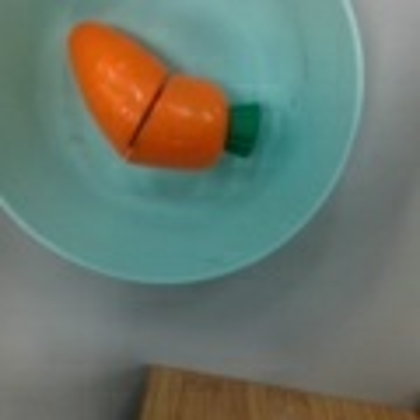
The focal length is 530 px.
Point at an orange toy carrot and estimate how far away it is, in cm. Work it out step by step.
Location: (152, 117)
Endpoints: (75, 69), (223, 149)
Size in the image = √((223 − 75)² + (149 − 69)²) = 168 px
True size ≈ 6.0 cm
Depth = focal length × true size ÷ size in the image = 530 × 6.0 ÷ 168 = 18.9 cm
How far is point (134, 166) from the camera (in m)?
0.221
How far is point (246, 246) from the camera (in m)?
0.193
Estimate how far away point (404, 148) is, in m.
0.226
